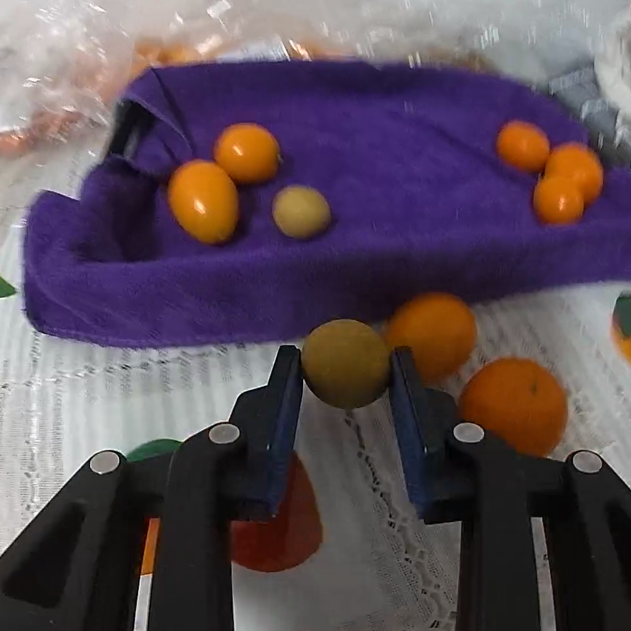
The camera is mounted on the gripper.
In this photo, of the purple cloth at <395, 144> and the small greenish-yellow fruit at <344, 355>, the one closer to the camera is the small greenish-yellow fruit.
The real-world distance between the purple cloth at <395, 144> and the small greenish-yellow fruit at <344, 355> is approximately nineteen centimetres.
